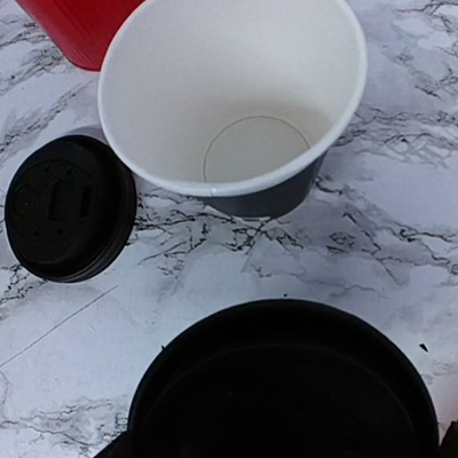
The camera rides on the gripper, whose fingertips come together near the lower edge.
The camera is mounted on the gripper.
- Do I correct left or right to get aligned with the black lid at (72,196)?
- Left.
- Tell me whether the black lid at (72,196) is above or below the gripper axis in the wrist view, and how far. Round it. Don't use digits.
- Three centimetres up.
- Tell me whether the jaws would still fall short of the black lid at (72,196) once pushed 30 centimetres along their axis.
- No.
